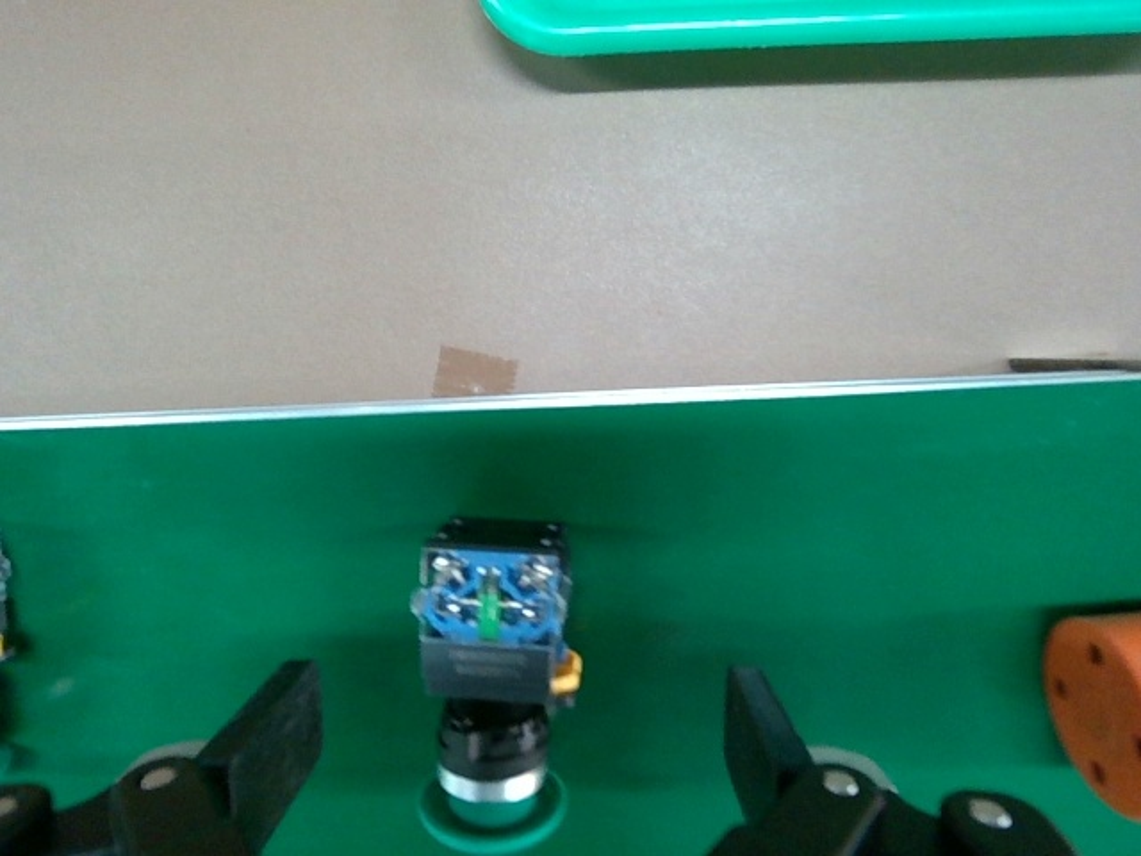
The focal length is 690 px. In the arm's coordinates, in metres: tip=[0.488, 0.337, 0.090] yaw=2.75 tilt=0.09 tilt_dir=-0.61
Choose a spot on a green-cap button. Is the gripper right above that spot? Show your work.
Green-cap button: at (494, 685)
Where the gripper would land: (531, 674)
Gap right in the image ≈ -0.009 m
Gap up in the image ≈ -0.003 m
Image right, in the arm's axes = (cos(yaw), sin(yaw)) = (cos(2.75), sin(2.75)) = (-0.924, 0.382)
Image up, in the arm's axes = (-sin(yaw), cos(yaw)) = (-0.382, -0.924)
Move = gap right · image right + gap up · image up = -0.009 · (-0.924, 0.382) + (-0.003) · (-0.382, -0.924) = (0.009, -0.001) m
New position = tip + move = (0.488, 0.337) + (0.009, -0.001) = (0.497, 0.336) m
Distance to move = √(0.009² + (-0.001)²) = 0.009 m
Lined up (within 0.02 m)? 0.009 < 0.02, so yes
